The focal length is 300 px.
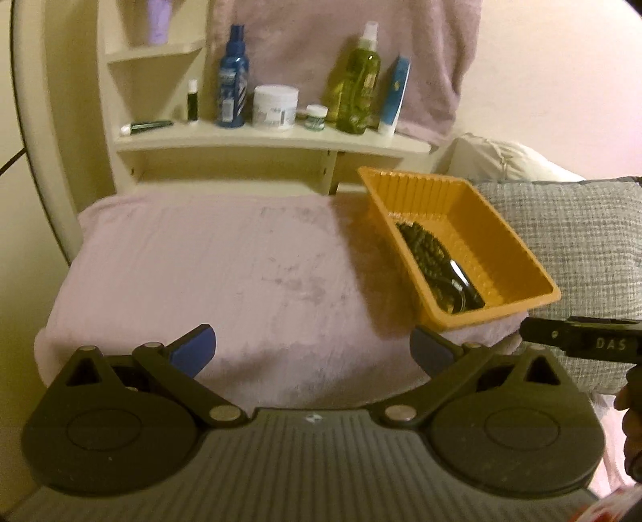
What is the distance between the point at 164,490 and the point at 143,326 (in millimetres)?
257

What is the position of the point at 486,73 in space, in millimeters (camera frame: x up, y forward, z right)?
(362, 450, 338)

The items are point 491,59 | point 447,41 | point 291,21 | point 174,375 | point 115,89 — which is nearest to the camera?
point 174,375

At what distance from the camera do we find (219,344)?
0.836ft

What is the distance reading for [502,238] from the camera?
37.4 cm

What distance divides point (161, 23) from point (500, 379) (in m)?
0.449

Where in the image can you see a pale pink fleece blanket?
(225, 261)

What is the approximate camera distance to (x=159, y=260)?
1.015 ft

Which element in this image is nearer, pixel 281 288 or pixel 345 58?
pixel 281 288

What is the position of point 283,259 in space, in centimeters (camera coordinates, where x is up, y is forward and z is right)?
(-0.5, 34.6, -3.9)

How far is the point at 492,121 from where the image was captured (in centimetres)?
53.0

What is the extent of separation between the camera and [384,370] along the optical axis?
27.5 centimetres

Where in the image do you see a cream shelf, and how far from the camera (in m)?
[257, 139], 0.370 m

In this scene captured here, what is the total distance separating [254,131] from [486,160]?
43.1 cm

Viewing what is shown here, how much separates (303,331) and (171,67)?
408 millimetres

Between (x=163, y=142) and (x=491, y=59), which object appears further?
(x=491, y=59)

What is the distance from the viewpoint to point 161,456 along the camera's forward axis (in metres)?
0.042

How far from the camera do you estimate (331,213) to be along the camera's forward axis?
42.4 centimetres

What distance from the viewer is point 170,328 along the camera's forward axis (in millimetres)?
254
